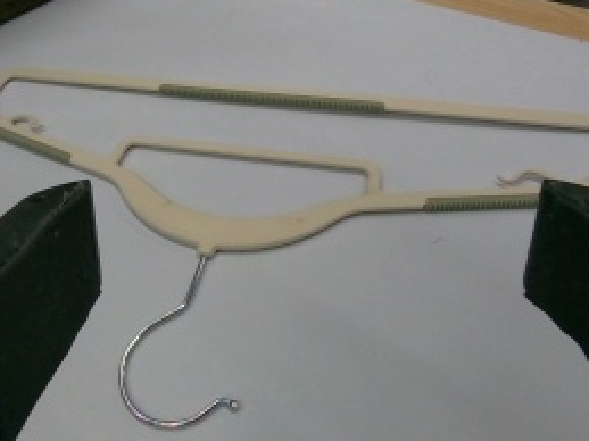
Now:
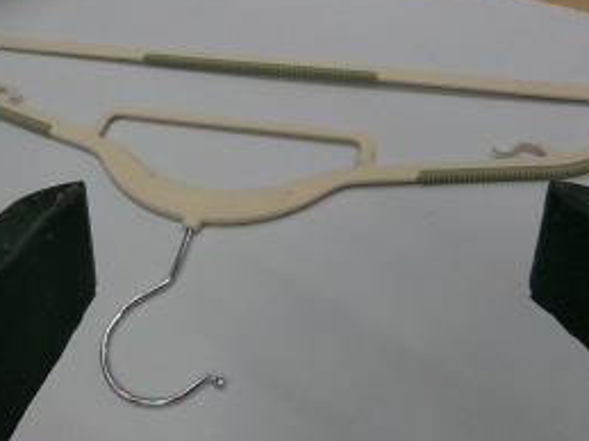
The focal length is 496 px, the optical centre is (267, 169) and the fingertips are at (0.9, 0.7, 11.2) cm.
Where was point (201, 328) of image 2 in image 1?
[215, 351]
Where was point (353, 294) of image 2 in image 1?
[363, 318]
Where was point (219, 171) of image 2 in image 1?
[232, 199]
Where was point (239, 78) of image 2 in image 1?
[251, 108]
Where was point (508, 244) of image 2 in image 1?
[512, 267]
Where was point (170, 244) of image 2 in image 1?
[185, 270]
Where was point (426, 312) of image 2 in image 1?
[434, 334]
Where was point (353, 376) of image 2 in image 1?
[363, 396]
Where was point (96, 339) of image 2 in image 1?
[114, 364]
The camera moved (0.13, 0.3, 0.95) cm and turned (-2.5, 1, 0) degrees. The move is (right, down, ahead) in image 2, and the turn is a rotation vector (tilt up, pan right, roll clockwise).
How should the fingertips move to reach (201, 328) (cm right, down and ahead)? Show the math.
Same point in image 1: (215, 351)
Lens distortion: small
Corrected for the turn = (215, 351) rotated by (2.5, -1, 0) degrees = (207, 327)
Disparity in x = 207 − 201 = 6 px, too small to triangulate
Depth ≈ 19.6 cm
Right of the camera = (x − centre x) × depth / focal length = (201 − 267) × 19.6 / 496 = -2.6 cm
Down from the camera = (y − centre y) × depth / focal length = (328 − 169) × 19.6 / 496 = 6.3 cm
Offset = (right, down, depth) − fingertips = (-2.6, 6.3, 19.6) − (0.9, 0.7, 11.2) = (-3.5, 5.6, 8.4) cm
Between the fingers? no
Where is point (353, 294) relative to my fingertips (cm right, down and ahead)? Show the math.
Same point in image 1: (363, 318)
Lens distortion: small
Corrected for the turn = (363, 318) rotated by (2.5, -1, 0) degrees = (353, 294)
Disparity in x = 353 − 353 = 0 px, too small to triangulate
Depth ≈ 20.2 cm
Right of the camera = (x − centre x) × depth / focal length = (353 − 267) × 20.2 / 496 = 3.5 cm
Down from the camera = (y − centre y) × depth / focal length = (294 − 169) × 20.2 / 496 = 5.1 cm
Offset = (right, down, depth) − fingertips = (3.5, 5.1, 20.2) − (0.9, 0.7, 11.2) = (2.6, 4.4, 9.0) cm
Between the fingers? no
